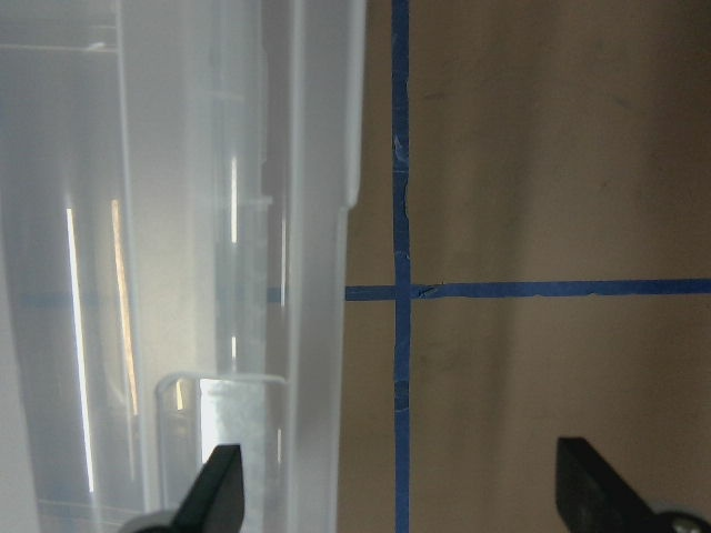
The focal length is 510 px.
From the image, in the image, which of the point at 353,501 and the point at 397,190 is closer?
the point at 397,190

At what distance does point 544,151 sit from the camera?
1.015 feet

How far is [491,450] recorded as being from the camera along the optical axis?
358 mm

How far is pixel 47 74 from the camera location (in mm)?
292

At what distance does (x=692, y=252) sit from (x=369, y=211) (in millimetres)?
206

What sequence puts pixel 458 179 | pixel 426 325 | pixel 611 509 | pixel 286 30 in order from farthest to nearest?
pixel 426 325 → pixel 458 179 → pixel 286 30 → pixel 611 509

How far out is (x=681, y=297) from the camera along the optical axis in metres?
0.330

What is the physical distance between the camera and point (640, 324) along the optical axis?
0.335 m

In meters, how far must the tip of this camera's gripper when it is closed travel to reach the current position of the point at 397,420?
0.199

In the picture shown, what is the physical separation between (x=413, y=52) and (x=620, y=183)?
0.487 feet

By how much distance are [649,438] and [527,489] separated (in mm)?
91

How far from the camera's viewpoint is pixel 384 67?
11.73 inches

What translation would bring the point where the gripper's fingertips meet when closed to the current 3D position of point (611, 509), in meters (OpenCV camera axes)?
(0.045, -0.005, -0.046)

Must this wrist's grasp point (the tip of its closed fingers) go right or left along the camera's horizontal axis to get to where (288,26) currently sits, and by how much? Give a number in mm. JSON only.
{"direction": "left", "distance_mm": 52}

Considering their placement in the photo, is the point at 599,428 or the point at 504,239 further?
the point at 599,428

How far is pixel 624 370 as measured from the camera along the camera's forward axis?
1.124 ft

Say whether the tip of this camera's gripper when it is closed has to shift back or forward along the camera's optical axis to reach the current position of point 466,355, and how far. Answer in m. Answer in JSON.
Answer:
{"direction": "forward", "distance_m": 0.181}

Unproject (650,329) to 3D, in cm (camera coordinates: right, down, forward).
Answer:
(18.9, 4.3, 33.6)

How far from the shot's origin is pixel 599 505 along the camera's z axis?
120mm

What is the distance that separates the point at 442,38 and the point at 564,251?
0.491 feet

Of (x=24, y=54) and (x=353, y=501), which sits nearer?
(x=24, y=54)

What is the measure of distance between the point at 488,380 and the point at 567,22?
22.5 cm

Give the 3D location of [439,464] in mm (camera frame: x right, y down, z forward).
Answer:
(54, 142, 360)

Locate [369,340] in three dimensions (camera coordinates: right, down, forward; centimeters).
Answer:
(0.5, 5.1, 33.8)

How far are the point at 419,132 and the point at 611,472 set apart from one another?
0.737 ft

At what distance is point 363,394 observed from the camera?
13.69 inches

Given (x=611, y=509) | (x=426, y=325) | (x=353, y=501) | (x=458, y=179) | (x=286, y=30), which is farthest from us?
(x=353, y=501)
